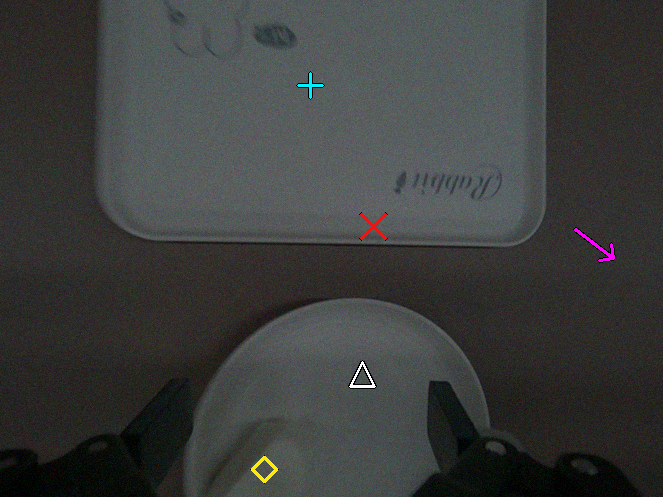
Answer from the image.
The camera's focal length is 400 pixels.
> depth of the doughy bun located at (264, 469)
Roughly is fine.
249 millimeters
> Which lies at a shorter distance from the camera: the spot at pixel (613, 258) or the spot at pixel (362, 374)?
the spot at pixel (362, 374)
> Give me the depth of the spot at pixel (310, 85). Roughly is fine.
272 millimeters
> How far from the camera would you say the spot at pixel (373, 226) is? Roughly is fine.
282 millimeters
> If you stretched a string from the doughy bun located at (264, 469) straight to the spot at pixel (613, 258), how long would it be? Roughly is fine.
313 millimeters
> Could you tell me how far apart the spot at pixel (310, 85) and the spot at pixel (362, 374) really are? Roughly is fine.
201 millimeters
